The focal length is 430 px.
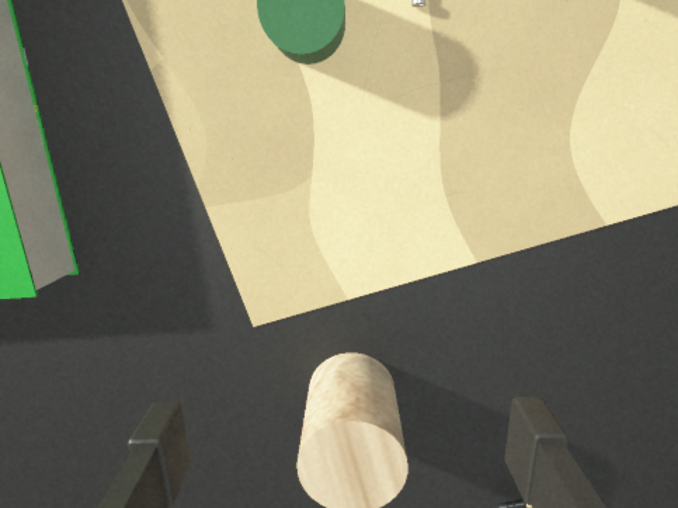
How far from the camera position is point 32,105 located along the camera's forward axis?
0.614 feet

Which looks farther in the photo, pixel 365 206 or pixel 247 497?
pixel 247 497

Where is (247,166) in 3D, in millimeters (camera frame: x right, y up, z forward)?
(-41, 39, 192)

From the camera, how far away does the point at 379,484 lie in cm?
17.4

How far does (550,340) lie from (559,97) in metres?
0.113

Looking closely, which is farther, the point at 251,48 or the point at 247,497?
the point at 247,497

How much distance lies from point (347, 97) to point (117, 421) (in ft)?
0.672

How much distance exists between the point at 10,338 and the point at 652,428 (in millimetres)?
333

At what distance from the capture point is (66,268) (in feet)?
0.663

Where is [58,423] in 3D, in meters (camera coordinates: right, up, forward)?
(-0.151, -0.091, 0.233)

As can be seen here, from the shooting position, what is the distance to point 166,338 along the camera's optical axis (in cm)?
21.8

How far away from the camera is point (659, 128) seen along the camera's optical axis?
184 mm

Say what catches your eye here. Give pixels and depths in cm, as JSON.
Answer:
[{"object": "cap", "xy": [302, 18], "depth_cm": 15.3}, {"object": "cylinder", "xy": [351, 435], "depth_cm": 16.8}]

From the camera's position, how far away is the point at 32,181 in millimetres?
184

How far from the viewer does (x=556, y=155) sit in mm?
188

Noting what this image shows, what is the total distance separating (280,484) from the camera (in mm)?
241

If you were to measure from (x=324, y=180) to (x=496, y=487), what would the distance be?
19.0 cm
